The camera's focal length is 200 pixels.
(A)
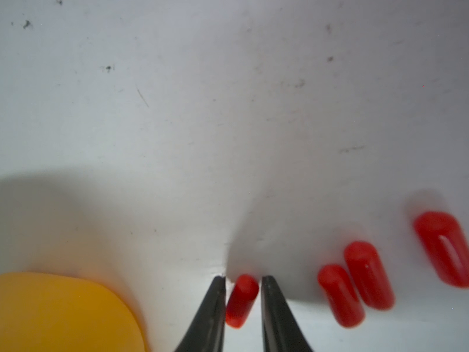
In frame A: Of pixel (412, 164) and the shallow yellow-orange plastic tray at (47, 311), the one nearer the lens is pixel (412, 164).
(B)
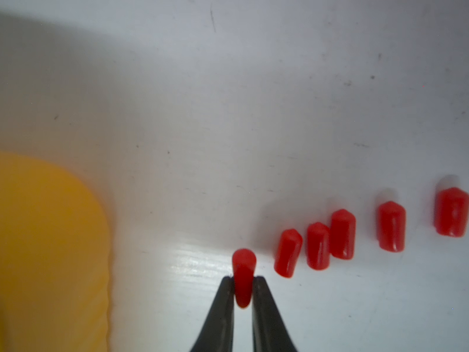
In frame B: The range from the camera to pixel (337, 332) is 12.2cm.
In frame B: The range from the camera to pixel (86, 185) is 10.8cm.
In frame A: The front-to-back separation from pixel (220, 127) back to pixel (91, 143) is 2.2cm.
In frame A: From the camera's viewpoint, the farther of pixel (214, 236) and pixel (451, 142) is pixel (214, 236).
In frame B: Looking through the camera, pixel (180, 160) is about 10.5cm away.
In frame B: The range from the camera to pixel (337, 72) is 9.7cm.
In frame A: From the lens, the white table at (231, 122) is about 8.5cm away.
